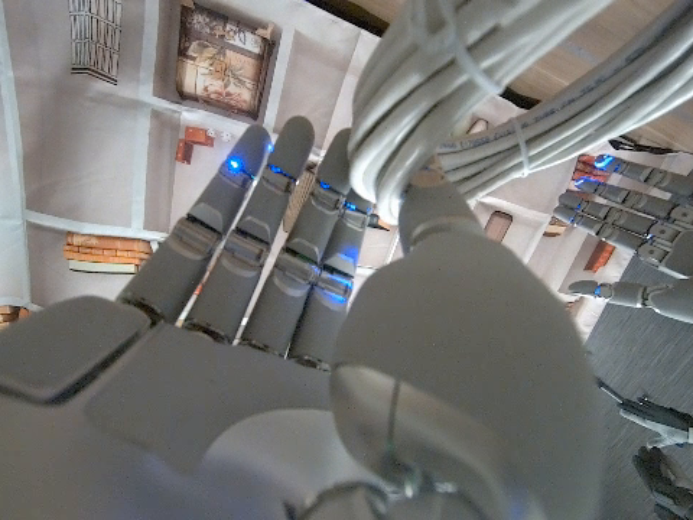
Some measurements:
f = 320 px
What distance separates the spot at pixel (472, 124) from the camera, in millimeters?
Relative to the camera, the spot at pixel (472, 124) sits at a depth of 682 millimeters.
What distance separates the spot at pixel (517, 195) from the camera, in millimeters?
Relative to the camera, the spot at pixel (517, 195) sits at a depth of 797 millimeters.
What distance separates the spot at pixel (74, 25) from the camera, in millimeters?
Relative to the camera, the spot at pixel (74, 25) sits at a depth of 409 millimeters.
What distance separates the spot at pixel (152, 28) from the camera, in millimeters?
Relative to the camera, the spot at pixel (152, 28) sits at a depth of 434 millimeters.
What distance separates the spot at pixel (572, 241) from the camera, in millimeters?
Relative to the camera, the spot at pixel (572, 241) sits at a depth of 945 millimeters.
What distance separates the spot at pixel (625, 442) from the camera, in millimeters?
Relative to the camera, the spot at pixel (625, 442) sits at a depth of 1699 millimeters.
